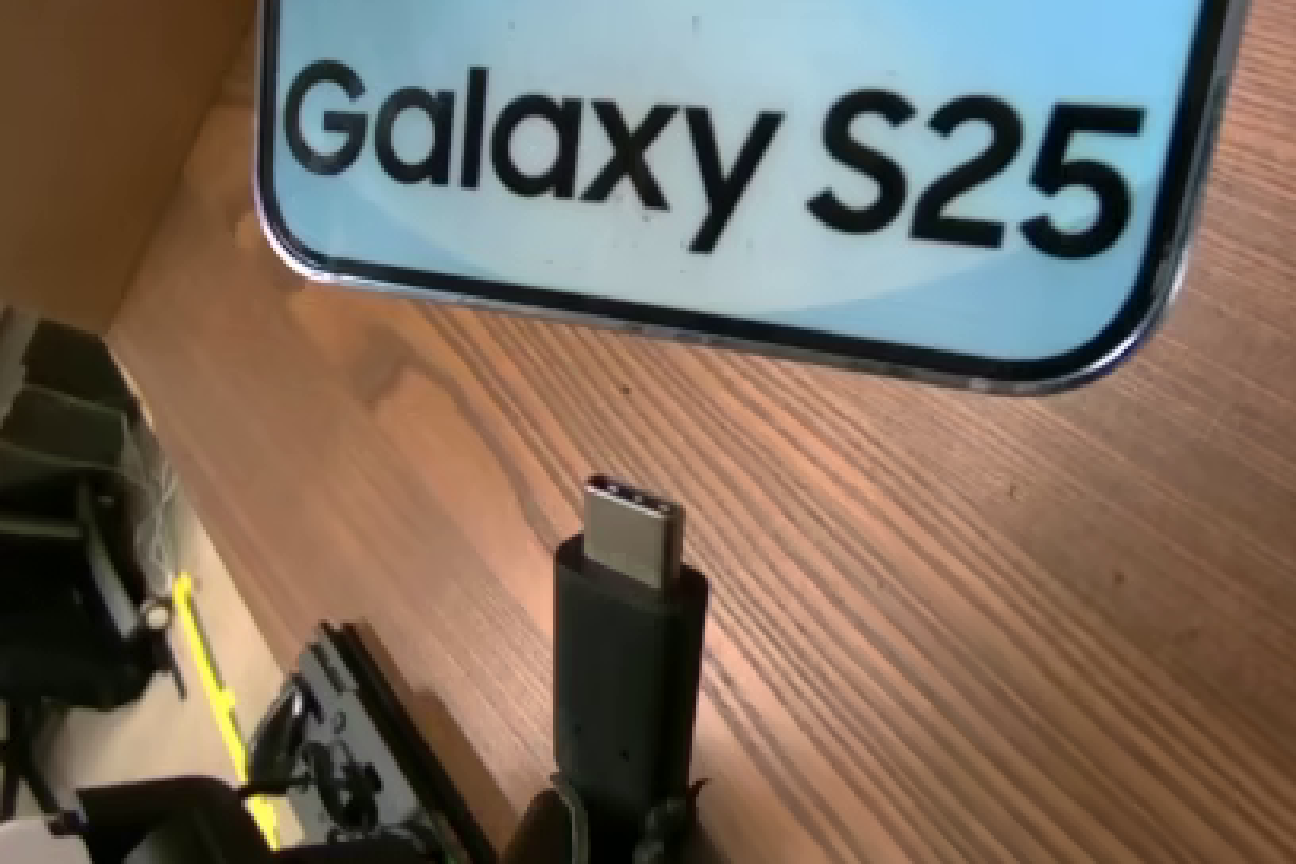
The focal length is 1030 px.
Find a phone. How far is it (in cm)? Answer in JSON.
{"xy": [802, 125], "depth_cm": 6.7}
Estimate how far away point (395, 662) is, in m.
0.490
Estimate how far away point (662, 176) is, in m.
0.071
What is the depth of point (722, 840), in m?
0.360
